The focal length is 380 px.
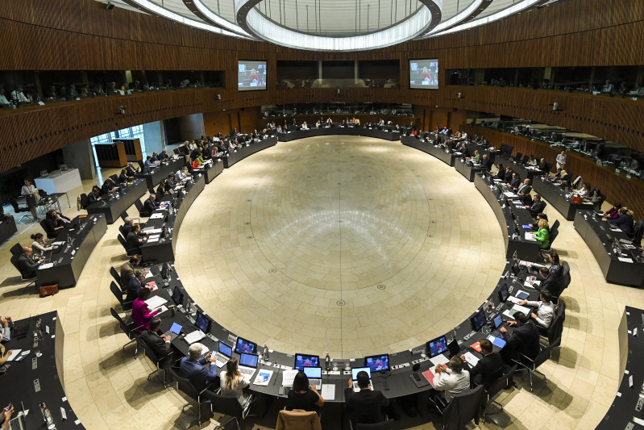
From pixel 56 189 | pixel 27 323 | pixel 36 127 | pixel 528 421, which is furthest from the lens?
pixel 56 189

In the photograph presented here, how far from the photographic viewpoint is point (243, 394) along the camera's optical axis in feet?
17.1

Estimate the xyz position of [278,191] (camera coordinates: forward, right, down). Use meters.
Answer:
(14.99, -1.69, -0.93)

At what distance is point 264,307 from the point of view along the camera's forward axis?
8.17 m

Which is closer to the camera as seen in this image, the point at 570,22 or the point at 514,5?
the point at 514,5

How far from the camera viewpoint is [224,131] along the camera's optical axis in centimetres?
2427

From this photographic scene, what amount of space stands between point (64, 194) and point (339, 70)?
2037 cm

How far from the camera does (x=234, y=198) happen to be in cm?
1437

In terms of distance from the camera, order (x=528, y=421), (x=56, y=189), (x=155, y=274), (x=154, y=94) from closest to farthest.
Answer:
(x=528, y=421)
(x=155, y=274)
(x=56, y=189)
(x=154, y=94)

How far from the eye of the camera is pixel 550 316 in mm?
6081

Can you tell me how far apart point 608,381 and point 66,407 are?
7648mm

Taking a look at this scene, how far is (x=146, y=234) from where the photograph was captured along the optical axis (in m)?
9.98

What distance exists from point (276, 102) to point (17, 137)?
56.7 feet

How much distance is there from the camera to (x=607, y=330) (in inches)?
265

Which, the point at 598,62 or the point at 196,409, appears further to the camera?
the point at 598,62

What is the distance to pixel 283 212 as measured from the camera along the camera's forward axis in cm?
1307

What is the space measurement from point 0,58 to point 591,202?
16.5 metres

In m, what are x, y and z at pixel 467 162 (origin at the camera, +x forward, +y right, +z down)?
(16.09, 6.30, -2.28)

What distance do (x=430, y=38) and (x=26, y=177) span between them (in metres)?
21.0

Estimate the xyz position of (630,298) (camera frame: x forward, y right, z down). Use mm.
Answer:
(7509, 6318, 1712)

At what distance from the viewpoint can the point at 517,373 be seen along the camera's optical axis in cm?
591

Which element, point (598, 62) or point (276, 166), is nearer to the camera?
point (598, 62)

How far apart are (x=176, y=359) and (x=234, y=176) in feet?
39.6
